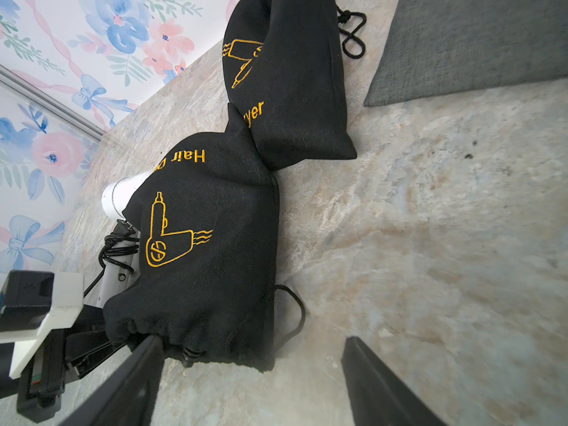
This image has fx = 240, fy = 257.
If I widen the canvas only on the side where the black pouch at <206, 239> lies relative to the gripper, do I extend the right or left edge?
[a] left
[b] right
a

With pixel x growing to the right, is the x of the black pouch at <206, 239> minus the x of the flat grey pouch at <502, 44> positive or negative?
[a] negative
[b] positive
a

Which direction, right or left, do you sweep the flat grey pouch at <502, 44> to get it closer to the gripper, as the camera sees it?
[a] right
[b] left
b

